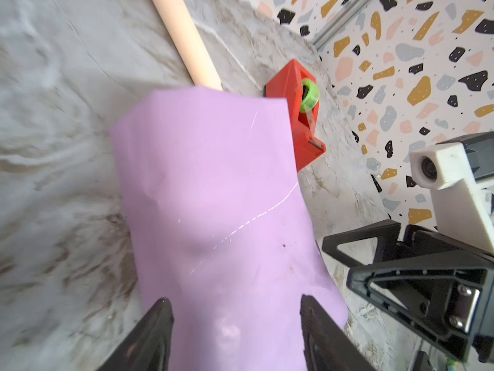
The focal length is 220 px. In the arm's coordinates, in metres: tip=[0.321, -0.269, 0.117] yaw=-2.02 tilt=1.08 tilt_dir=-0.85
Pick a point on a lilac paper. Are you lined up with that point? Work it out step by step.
Lilac paper: pixel (227, 254)
Going straight down, the gripper lands at: (202, 314)
Gap right in the picture ~ 0.012 m
Gap up in the picture ~ 0.029 m
Picture right, in the arm's axes = (cos(yaw), sin(yaw)) = (cos(-2.02), sin(-2.02)) = (-0.434, -0.901)
Picture up, in the arm's axes = (-sin(yaw), cos(yaw)) = (0.901, -0.434)
Move = gap right * picture right + gap up * picture up = 0.012 * (-0.434, -0.901) + 0.029 * (0.901, -0.434) = (0.021, -0.023) m
New position = tip + move = (0.321, -0.269) + (0.021, -0.023) = (0.342, -0.292) m
Distance to move = sqrt(0.021**2 + (-0.023)**2) = 0.031 m
Lined up (within 0.02 m)? 0.031 >= 0.02, so no
